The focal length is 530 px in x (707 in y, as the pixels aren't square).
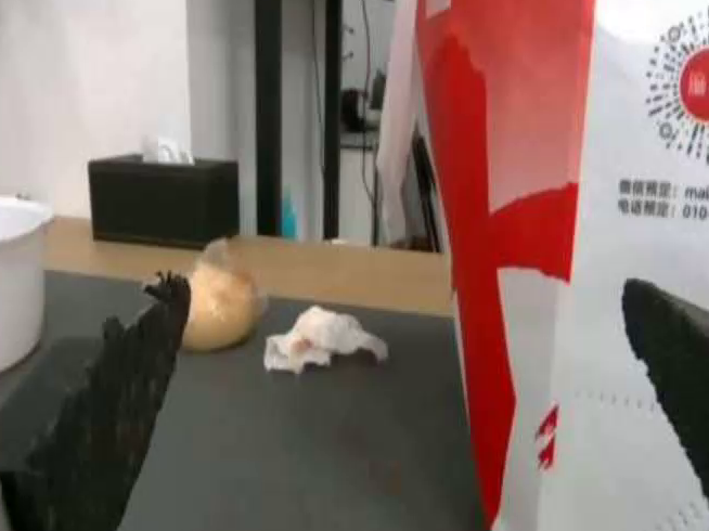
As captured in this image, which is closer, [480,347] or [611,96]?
[611,96]

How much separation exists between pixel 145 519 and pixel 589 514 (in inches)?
9.90

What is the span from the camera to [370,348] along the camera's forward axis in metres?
0.51

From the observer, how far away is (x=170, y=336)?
0.380 ft

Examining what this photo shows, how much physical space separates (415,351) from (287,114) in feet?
3.15

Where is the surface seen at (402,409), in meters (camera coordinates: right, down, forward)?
(0.040, 0.089, 0.432)

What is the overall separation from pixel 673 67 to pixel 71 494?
0.729 feet

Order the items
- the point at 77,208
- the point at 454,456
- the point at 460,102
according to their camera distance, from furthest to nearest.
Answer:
1. the point at 77,208
2. the point at 454,456
3. the point at 460,102

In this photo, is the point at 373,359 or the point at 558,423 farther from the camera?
the point at 373,359

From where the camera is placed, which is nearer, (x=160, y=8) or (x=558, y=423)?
(x=558, y=423)

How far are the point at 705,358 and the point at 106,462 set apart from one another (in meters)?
0.11

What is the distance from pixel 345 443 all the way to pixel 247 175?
0.93 m

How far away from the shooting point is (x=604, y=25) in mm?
206

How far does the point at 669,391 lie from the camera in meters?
0.11

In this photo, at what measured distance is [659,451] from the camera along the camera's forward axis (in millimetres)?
218

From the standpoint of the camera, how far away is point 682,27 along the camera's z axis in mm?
199

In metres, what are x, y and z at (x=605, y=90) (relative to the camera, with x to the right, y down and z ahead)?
(0.100, -0.052, 0.209)

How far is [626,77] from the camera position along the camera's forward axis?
20.6 cm

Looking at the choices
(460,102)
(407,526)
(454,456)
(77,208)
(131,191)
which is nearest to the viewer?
(460,102)

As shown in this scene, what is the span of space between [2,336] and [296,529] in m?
0.31

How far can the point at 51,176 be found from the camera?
3.480 feet

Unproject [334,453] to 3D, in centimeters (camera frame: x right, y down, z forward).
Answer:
(-1.4, 10.2, 37.9)

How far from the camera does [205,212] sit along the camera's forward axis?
2.797 feet
